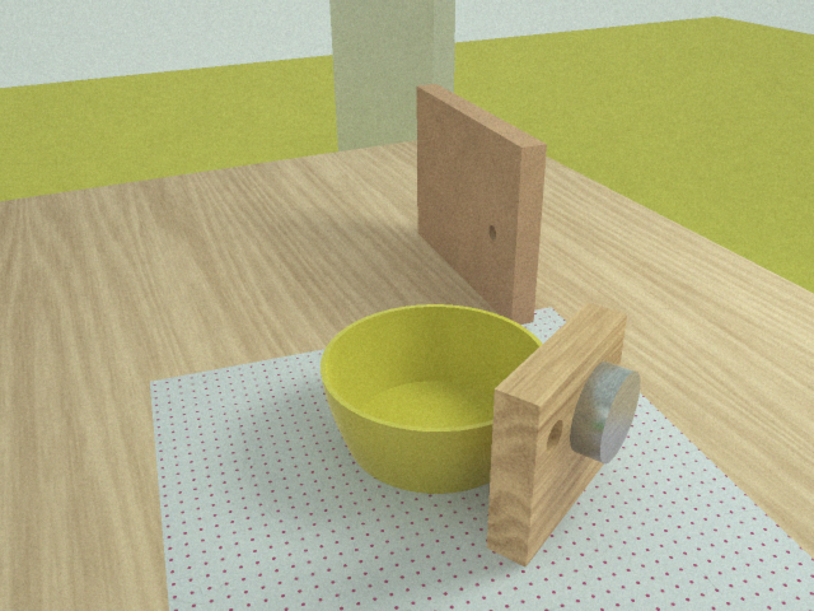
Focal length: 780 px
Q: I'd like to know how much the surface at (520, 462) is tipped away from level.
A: 90°
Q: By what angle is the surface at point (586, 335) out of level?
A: 0°
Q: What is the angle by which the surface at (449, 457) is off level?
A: 77°
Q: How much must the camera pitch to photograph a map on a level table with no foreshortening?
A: 61°
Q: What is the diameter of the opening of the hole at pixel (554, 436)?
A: 0.02 meters
